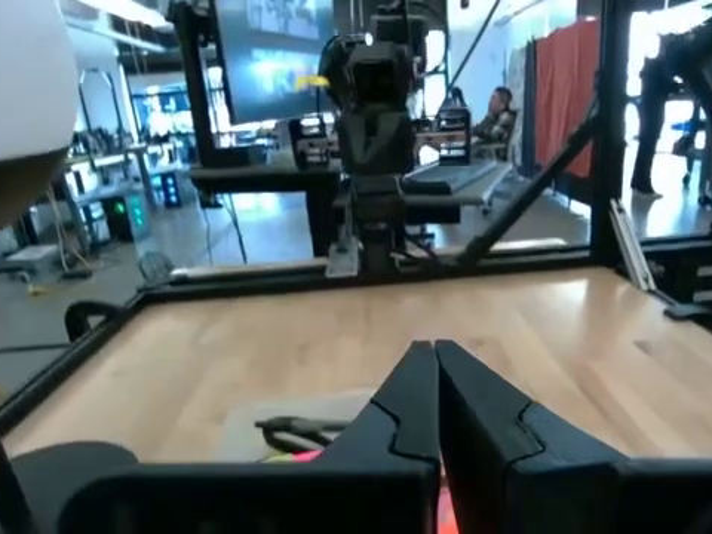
Operator: Compared with pixel (x=568, y=37), is pixel (x=319, y=303) closer to the camera? Reply YES or NO.
Robot: YES
Operator: Tell me the distance from the camera to pixel (x=505, y=304). Use inches. Tell me briefly.
Robot: I'd say 25.4 inches.
Operator: closest to cam between pixel (x=552, y=386) and pixel (x=399, y=321)? Tell me briefly.
Robot: Should be pixel (x=552, y=386).
Operator: Kindly provide the distance between pixel (x=552, y=386) and pixel (x=263, y=306). Use inches. Tell me briefly.
Robot: About 17.1 inches.
Operator: How far does pixel (x=568, y=37) sit from pixel (x=304, y=390)? Use inches. Tell me briefly.
Robot: Estimated: 152.0 inches.
